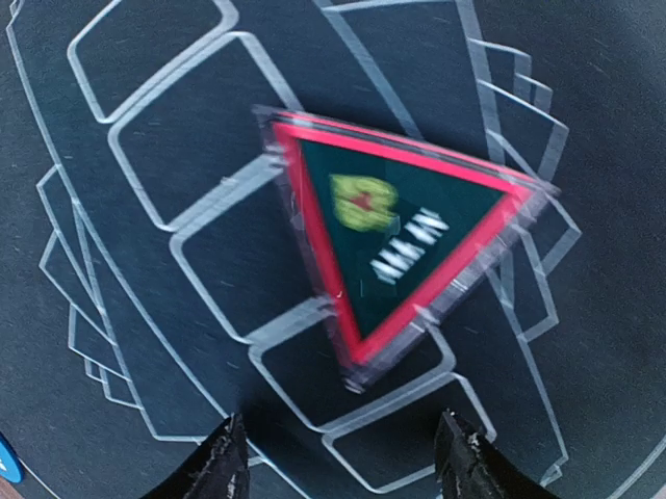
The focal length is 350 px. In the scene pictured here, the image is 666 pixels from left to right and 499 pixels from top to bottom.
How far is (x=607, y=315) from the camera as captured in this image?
0.284 ft

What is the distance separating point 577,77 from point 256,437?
140 mm

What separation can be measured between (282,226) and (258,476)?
0.280 ft

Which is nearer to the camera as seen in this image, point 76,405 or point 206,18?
point 206,18

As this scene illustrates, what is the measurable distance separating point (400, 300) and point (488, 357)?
3.2 cm

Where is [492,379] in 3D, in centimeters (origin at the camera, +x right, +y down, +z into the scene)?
(4.5, 3.9, 9.1)

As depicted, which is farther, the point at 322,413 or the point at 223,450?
the point at 322,413

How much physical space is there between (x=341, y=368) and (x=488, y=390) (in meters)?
0.044

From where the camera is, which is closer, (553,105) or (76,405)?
(553,105)

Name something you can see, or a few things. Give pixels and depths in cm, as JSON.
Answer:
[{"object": "red triangle marker", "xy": [401, 234], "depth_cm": 8.1}]

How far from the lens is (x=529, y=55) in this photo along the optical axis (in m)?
0.073

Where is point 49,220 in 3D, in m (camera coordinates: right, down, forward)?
(-0.089, -0.008, 0.084)

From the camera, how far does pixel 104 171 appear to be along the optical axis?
8.1 cm

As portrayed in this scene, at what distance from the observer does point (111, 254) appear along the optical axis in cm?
8.5

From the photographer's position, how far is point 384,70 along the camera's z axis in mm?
75

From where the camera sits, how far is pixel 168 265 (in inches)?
3.37

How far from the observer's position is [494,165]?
3.10 inches

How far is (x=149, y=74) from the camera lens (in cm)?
7.6
